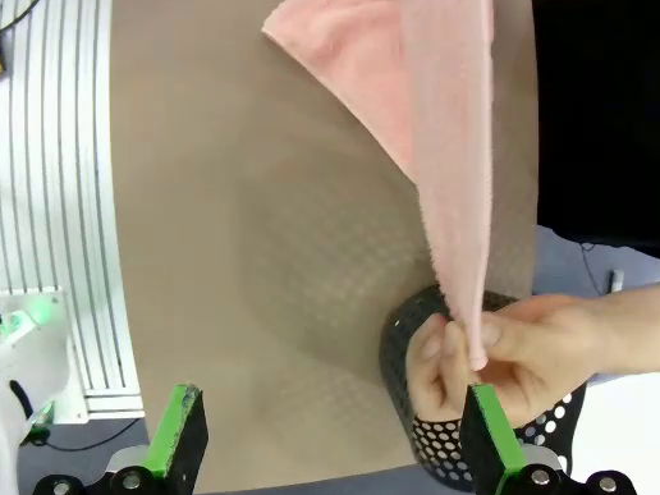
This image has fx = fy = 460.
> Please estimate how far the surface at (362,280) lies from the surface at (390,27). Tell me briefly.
~13.2 in
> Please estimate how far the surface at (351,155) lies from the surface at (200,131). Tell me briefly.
~7.6 in
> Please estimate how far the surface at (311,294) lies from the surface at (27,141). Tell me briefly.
~20.2 in
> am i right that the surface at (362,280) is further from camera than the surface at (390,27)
yes
